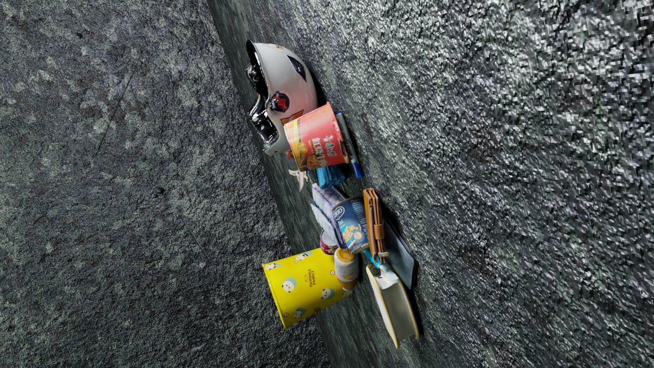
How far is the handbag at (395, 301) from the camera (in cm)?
102.7
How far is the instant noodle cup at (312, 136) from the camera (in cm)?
100.4
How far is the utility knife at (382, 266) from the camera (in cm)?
97.3
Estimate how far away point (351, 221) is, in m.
1.00
